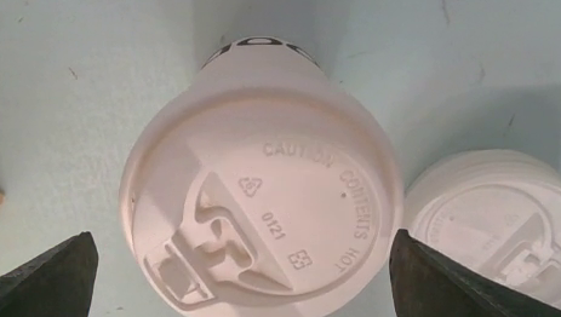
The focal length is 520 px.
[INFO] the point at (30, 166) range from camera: 27.5 centimeters
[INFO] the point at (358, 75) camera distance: 26.0 centimeters
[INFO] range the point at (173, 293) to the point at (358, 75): 14.7 centimeters
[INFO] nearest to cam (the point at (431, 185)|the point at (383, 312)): The point at (431, 185)
